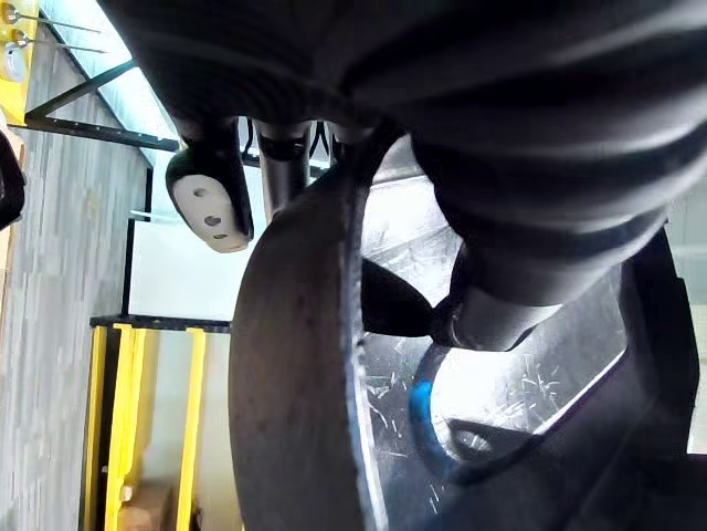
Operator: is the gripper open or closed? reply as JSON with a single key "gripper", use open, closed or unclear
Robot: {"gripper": "unclear"}
Operator: The housing @ <297, 365> is how far from the camera, in metres? Format: JSON
Robot: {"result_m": 0.074}
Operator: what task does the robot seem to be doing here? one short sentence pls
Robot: It seems to be handling or reaching around a curved dark part over a scratched metal surface, though the exact task isn't clear.
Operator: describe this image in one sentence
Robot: A close-up wrist view shows black ribbed gripper parts and a curved dark piece in front of a shiny scratched metal surface, with yellow frames and a grey wood-look floor in the background.
Operator: What's the depth of the point at <322, 313> in this frame, in metres? Format: JSON
Robot: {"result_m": 0.072}
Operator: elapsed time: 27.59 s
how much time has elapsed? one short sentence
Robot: The elapsed time is 27.59 s.
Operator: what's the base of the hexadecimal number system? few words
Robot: Base 16
